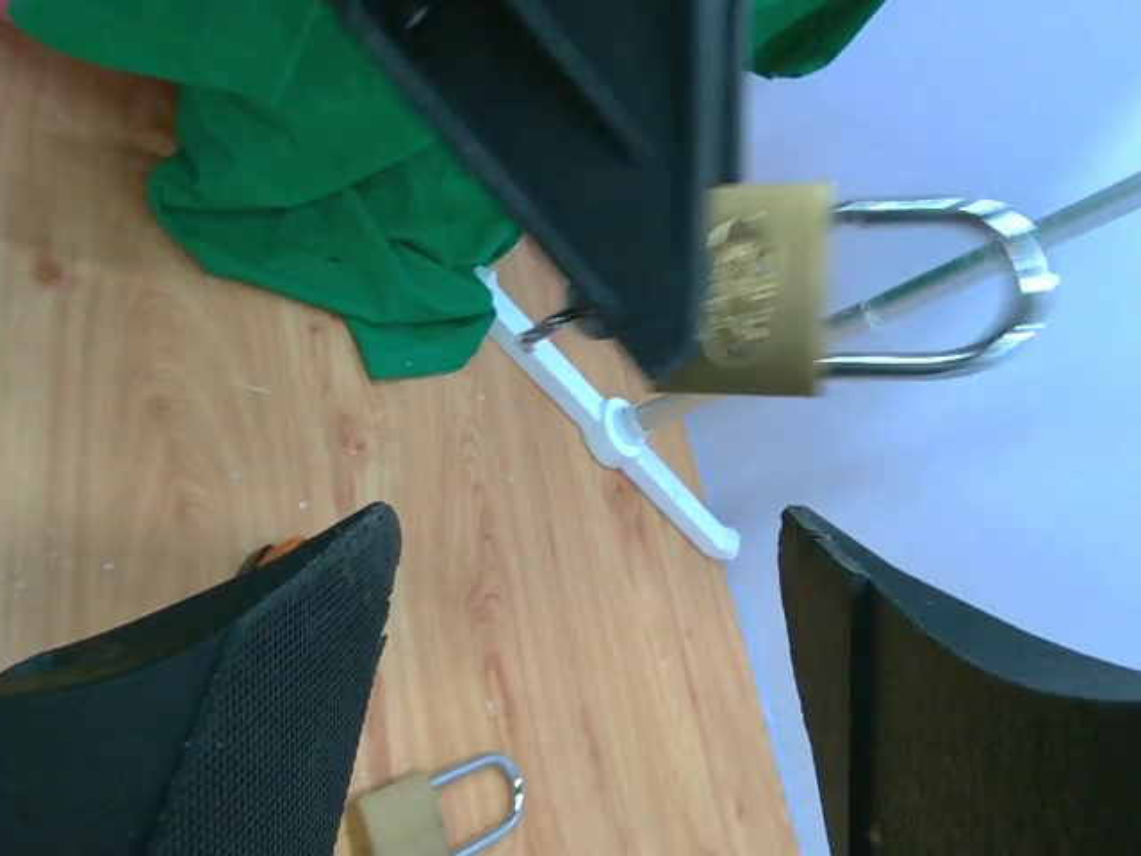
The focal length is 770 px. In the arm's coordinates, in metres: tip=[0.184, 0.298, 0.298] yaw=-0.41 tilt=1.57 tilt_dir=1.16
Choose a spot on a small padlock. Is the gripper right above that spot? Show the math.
Small padlock: pixel (762, 346)
Spot straight below the gripper: (12, 776)
Gap right in the image ≈ -0.011 m, after correcting for the viewing angle (in raw pixels, the point is right of the landing spot)
Gap up in the image ≈ 0.012 m
Image right, in the arm's axes = (cos(yaw), sin(yaw)) = (cos(-0.41), sin(-0.41)) = (0.917, -0.399)
Image up, in the arm's axes = (-sin(yaw), cos(yaw)) = (0.399, 0.917)
Move = gap right · image right + gap up · image up = -0.011 · (0.917, -0.399) + 0.012 · (0.399, 0.917) = (-0.005, 0.015) m
Goal = tip + move = (0.184, 0.298) + (-0.005, 0.015) = (0.179, 0.313) m
Length of the move = √((-0.005)² + 0.015²) = 0.016 m
Lined up (within 0.02 m)? 0.016 < 0.02, so yes
